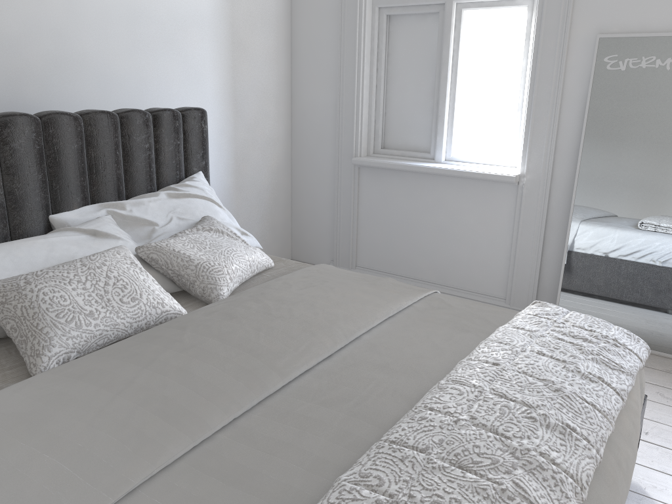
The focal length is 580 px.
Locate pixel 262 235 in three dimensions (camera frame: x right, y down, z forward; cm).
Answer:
(-51, -10, 408)

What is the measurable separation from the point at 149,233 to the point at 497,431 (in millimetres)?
1677

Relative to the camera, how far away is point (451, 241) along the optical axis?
11.9ft

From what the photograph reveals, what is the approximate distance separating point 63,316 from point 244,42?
8.18 feet

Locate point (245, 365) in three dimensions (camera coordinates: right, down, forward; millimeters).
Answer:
(-231, 293, 1480)

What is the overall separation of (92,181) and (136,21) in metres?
1.07

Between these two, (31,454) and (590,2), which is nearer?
(31,454)

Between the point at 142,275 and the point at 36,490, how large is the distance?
87cm

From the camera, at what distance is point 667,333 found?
2.92 m

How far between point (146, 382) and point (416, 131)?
278 centimetres

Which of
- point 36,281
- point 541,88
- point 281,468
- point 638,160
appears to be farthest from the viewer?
point 541,88

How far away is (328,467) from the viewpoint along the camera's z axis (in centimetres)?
117

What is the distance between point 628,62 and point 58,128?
2598mm

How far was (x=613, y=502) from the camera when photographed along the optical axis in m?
1.23

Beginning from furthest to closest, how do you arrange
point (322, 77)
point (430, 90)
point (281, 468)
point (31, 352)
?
point (322, 77) → point (430, 90) → point (31, 352) → point (281, 468)

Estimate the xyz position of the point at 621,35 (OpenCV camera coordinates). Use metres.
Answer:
(1.39, -1.05, 2.84)

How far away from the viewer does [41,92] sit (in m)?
2.64

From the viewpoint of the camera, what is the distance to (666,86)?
109 inches

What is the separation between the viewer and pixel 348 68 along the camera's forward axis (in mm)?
3746

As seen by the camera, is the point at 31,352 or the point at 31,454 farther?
the point at 31,352

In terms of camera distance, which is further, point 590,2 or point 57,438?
point 590,2

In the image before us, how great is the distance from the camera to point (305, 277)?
219 centimetres

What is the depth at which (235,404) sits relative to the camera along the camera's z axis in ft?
4.44
